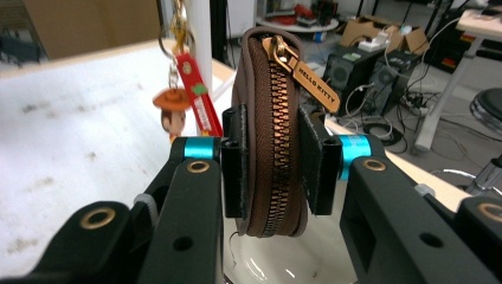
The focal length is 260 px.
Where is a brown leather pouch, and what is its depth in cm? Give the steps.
Pixel: (265, 88)
Endpoints: (266, 27), (271, 234)
Apparent size = √((271 − 266)² + (234 − 27)²) = 207 px
Real size ≈ 9.4 cm
Distance from the camera = focal length × real size ÷ apparent size = 260 × 9.4 ÷ 207 = 11.8 cm
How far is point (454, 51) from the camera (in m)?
2.01
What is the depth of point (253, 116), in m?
0.10
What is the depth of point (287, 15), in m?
2.72
